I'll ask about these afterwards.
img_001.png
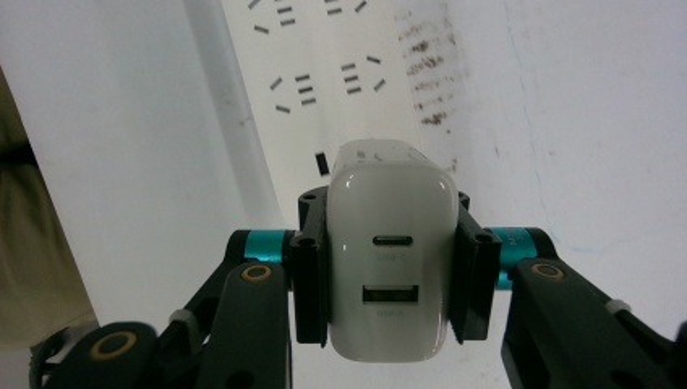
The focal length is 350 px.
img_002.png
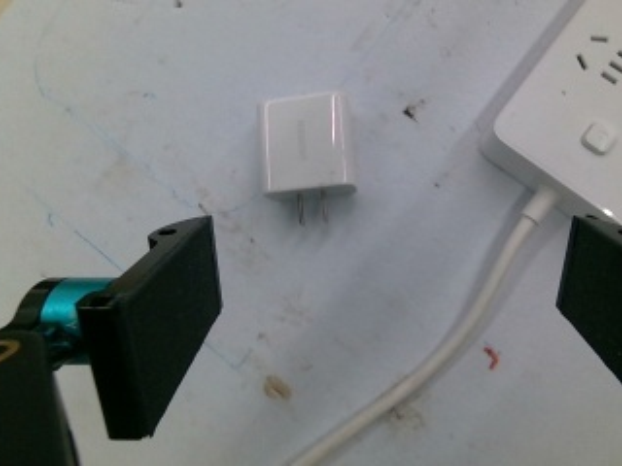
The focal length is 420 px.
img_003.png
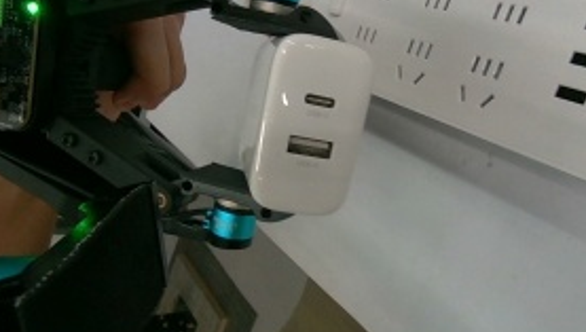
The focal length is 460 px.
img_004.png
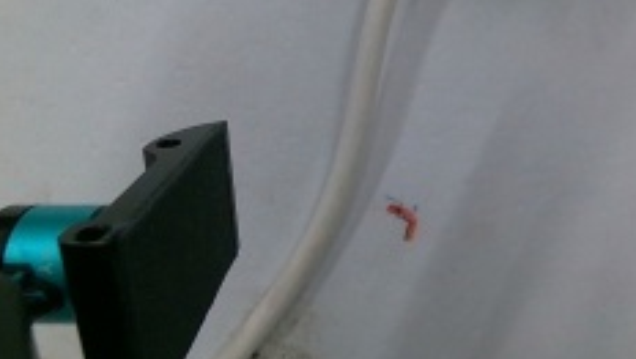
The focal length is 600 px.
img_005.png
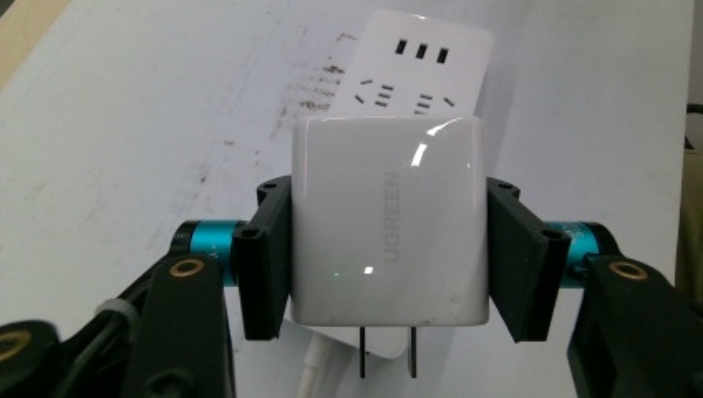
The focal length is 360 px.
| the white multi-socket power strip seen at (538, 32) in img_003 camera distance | 18 centimetres |
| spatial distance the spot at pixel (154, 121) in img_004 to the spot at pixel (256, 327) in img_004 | 7 centimetres |
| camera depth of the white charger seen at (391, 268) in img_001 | 9 centimetres |
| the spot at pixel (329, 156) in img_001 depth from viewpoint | 19 centimetres |
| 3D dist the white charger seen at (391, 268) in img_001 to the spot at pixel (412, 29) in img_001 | 18 centimetres |
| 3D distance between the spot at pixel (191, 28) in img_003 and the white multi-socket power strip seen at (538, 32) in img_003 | 41 centimetres |
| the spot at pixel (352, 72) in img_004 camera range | 16 centimetres |
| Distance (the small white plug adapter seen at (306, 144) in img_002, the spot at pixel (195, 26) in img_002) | 12 centimetres |
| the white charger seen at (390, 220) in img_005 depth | 8 centimetres |
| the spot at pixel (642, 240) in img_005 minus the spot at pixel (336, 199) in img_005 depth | 13 centimetres |
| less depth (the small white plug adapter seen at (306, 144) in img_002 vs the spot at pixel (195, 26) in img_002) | The small white plug adapter seen at (306, 144) in img_002 |
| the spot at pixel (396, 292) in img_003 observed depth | 26 centimetres |
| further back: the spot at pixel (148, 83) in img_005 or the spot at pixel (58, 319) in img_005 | The spot at pixel (148, 83) in img_005 |
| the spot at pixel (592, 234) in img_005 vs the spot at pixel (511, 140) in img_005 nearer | The spot at pixel (592, 234) in img_005 |
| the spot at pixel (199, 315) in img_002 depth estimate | 10 centimetres |
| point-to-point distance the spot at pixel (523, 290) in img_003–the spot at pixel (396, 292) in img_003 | 7 centimetres |
